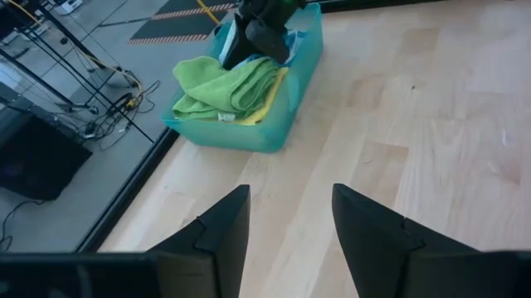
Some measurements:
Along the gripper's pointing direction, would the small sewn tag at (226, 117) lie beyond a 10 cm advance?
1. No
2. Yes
2. Yes
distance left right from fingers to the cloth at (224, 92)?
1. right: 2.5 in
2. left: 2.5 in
2. left: 2.5 in
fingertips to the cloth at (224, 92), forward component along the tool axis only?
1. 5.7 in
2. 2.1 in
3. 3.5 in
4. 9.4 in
4. 9.4 in
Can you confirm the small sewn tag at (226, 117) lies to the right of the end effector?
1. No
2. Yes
1. No
